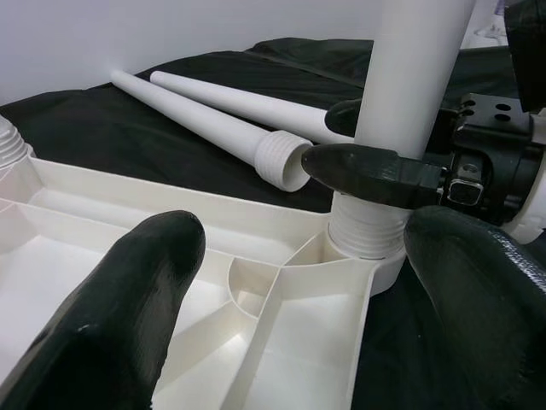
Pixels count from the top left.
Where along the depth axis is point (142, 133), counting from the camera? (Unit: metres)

About 0.459 m.

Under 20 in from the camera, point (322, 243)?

yes

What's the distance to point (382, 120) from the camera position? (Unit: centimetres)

Somewhere near 17.1 cm.

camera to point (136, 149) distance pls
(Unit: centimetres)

Point (136, 149) sits about 43.0 cm away.

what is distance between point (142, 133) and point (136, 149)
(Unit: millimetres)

Just about 39 mm.

